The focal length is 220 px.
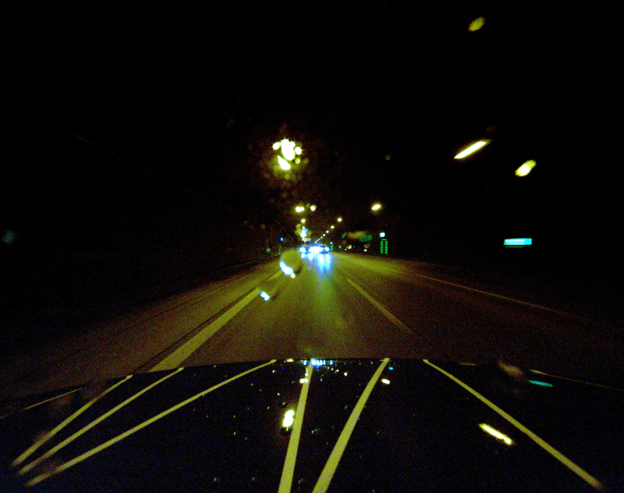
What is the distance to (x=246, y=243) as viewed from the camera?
19201mm

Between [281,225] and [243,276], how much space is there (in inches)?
1114

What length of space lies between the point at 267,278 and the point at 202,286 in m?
3.35

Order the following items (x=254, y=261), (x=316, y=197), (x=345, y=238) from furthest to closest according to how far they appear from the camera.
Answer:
(x=345, y=238) > (x=254, y=261) > (x=316, y=197)

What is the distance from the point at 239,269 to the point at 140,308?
9.81 meters

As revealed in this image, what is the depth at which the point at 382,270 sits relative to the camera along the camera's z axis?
14.0 meters

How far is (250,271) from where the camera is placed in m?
15.3

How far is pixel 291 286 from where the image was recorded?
30.7 feet

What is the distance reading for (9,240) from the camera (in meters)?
4.11

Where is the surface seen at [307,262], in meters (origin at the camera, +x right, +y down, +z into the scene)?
(-0.63, 1.39, 22.72)

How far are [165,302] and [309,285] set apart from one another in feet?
16.8

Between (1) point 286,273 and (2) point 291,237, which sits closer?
(1) point 286,273

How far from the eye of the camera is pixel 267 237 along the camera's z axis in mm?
28936

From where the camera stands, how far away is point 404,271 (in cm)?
1319

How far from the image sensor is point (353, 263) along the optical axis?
20053 millimetres

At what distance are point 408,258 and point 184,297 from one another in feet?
67.6

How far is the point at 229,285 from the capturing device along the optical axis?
10.1m

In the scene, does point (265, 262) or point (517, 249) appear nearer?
point (517, 249)

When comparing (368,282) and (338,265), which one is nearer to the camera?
(368,282)

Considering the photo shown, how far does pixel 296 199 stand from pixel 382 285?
9.50m

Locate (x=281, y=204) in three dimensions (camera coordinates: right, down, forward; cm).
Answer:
(-264, -364, 1795)

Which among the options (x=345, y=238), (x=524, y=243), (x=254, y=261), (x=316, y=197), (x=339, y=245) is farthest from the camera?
(x=339, y=245)

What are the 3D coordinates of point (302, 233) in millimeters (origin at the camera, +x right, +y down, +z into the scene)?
(-3323, -4960, 71002)
